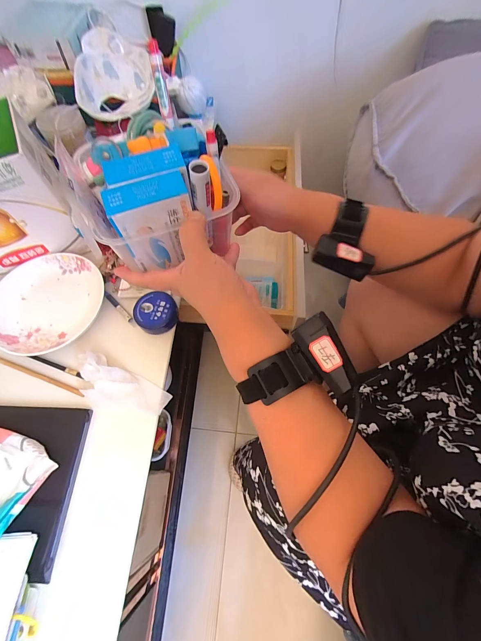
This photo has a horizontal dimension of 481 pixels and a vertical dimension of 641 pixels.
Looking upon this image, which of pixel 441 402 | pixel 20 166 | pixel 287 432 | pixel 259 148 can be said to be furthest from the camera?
pixel 259 148

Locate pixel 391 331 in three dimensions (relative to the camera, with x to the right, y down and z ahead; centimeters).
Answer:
(23.3, 1.7, 43.7)

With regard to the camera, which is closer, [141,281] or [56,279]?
[141,281]

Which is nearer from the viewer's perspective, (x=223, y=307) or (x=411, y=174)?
(x=223, y=307)

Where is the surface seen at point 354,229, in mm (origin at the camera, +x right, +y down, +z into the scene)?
(136, -109, 338)

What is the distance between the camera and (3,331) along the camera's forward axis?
0.448m

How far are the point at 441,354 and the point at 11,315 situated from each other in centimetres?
63.5

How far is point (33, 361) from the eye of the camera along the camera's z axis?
432 millimetres

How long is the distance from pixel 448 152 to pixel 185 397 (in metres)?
0.686

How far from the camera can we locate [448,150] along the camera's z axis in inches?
18.53

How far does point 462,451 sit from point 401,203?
1.466 feet

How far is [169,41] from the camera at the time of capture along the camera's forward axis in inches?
30.72

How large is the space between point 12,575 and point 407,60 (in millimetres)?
1132

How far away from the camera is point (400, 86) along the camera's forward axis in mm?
501

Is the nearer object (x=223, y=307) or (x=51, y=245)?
(x=223, y=307)

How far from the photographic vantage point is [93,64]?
0.597 meters

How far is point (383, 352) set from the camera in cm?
45.6

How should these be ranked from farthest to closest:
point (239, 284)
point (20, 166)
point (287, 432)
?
point (20, 166), point (239, 284), point (287, 432)

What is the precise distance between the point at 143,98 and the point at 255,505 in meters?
0.772

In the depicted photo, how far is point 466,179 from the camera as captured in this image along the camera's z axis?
458 millimetres

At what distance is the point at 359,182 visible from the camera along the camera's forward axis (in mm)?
563

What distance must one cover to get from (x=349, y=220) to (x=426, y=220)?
3.55 inches

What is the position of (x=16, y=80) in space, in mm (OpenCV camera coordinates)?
(-424, -456, 536)
